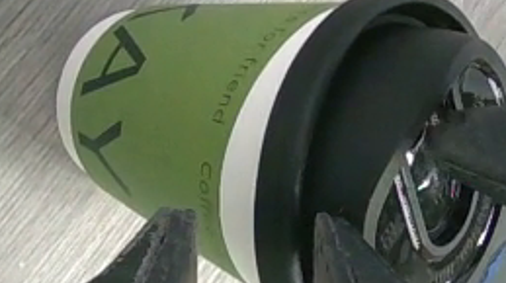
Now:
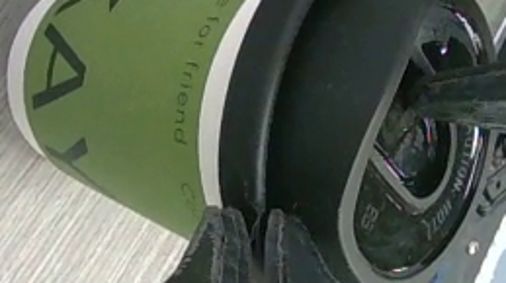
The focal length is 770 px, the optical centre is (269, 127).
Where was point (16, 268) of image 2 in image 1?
[108, 230]
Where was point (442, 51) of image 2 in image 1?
moved
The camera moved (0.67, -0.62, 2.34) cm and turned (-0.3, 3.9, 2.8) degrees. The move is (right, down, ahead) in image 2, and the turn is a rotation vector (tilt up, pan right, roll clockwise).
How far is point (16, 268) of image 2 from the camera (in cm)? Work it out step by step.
Match in image 1: (108, 230)
Lens distortion: small
Without the rotation = (108, 230) rotated by (0.3, -3.9, -2.8) degrees = (58, 237)
Shift in x = 58 - 16 = 42 px
Pixels from centre = 58 - 269 = -211 px
Depth = (focal length · move right - pixels from centre · move ahead) / shift = (770 · 0.67 - (-211) · 2.34) / 42 = (515.9 - (-493.74)) / 42 = 1009.64 / 42 = 24.0 cm
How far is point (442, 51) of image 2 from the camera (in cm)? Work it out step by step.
Match in image 1: it moved, so can't triangulate
Depth by eye ≈ 16.7 cm
